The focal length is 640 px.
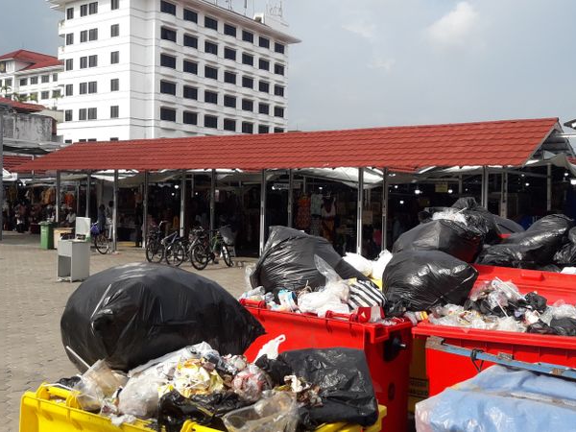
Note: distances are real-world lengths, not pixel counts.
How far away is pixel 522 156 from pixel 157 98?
5408 centimetres

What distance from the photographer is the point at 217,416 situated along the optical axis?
2559mm

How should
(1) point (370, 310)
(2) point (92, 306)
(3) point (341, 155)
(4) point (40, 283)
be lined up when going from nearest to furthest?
1. (2) point (92, 306)
2. (1) point (370, 310)
3. (4) point (40, 283)
4. (3) point (341, 155)

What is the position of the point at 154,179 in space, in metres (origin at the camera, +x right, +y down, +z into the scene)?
(-4.12, -1.14, 19.91)

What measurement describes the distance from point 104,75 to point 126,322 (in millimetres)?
64718

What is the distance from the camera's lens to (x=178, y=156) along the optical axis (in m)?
18.6

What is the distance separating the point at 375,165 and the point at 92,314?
1104cm

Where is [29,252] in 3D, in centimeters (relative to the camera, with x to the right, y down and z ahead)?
(-756, 108, 1905)

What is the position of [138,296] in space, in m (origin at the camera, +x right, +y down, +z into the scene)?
(-0.78, 0.42, 3.38)

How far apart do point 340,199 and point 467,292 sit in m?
13.1

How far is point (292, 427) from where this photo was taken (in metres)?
2.52

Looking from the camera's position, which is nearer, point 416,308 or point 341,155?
point 416,308

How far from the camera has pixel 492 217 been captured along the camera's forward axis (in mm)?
8338

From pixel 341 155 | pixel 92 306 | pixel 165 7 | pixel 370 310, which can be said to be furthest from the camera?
pixel 165 7

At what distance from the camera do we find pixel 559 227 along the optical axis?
23.1 ft

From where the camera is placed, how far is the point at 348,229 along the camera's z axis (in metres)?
17.9

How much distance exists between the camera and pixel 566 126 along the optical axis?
12.2 meters

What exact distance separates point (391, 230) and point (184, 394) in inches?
587

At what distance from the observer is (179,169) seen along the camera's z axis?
17666mm

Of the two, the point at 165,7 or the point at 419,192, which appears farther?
the point at 165,7

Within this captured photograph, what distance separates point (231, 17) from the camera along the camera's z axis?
69.2 metres

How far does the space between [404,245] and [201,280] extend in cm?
343

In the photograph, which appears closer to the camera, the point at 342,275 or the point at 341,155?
the point at 342,275
